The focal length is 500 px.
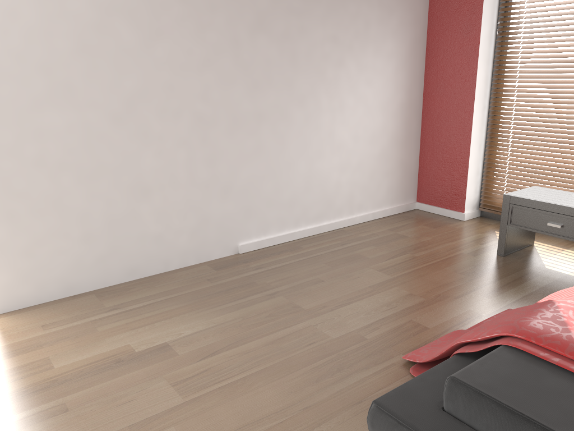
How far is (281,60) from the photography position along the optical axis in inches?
131

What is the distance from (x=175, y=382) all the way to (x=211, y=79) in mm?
1832

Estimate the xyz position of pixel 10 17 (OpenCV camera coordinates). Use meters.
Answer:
(-1.31, -0.94, 2.36)

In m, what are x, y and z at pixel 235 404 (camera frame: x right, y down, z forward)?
(-0.20, 0.71, 1.88)

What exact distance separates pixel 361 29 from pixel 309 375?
8.74ft

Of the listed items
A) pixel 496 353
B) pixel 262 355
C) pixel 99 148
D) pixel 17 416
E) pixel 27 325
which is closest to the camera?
pixel 496 353

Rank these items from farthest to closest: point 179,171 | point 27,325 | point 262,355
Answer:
point 179,171
point 27,325
point 262,355

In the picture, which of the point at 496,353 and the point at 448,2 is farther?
the point at 448,2

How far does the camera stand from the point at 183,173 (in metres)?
3.07

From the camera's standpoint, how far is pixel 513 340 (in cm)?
168

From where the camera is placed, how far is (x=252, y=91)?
325cm

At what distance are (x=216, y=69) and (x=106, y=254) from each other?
129cm

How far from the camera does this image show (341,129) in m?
3.79

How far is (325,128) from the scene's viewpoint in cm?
370

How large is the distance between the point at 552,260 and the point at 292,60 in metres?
2.18

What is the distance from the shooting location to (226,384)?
2.00 metres

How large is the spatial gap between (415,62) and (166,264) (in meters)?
2.61

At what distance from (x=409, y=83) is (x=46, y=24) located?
9.13 feet

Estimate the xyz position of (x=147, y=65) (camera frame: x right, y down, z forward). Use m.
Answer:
(-0.79, -0.84, 2.80)

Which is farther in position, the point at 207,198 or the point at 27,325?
the point at 207,198

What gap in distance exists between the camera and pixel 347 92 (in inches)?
148

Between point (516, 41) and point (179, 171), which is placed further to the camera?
point (516, 41)

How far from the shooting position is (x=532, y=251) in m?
3.44
